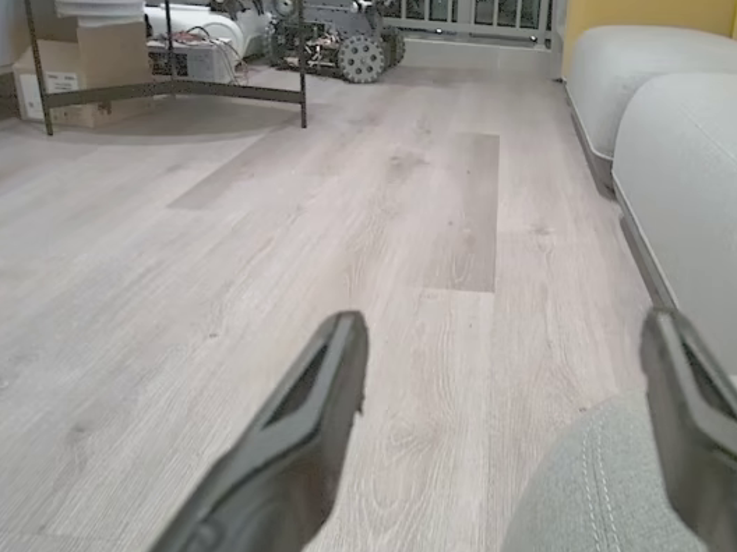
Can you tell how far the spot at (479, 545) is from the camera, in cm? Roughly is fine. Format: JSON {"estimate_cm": 73}
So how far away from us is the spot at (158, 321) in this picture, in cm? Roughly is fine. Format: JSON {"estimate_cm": 117}
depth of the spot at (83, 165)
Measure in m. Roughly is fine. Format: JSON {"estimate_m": 1.92}
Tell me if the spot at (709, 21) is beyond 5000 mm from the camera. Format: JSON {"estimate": false}
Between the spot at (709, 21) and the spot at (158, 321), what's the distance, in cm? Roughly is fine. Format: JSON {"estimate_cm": 225}
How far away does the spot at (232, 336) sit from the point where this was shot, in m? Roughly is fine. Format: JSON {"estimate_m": 1.13}
